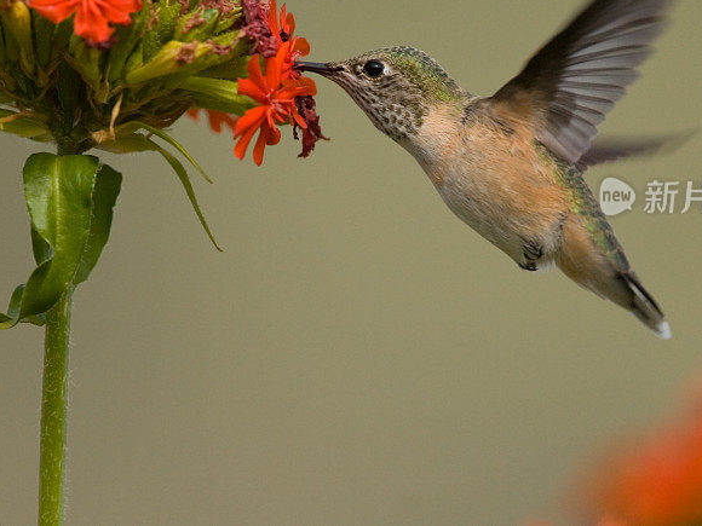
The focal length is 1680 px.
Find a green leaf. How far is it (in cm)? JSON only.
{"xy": [62, 230], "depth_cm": 24.7}
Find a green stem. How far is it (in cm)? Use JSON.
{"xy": [55, 414], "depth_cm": 25.4}
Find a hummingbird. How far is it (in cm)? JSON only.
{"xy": [531, 132], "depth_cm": 32.3}
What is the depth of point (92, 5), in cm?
23.8
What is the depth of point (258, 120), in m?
0.258
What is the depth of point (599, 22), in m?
0.295
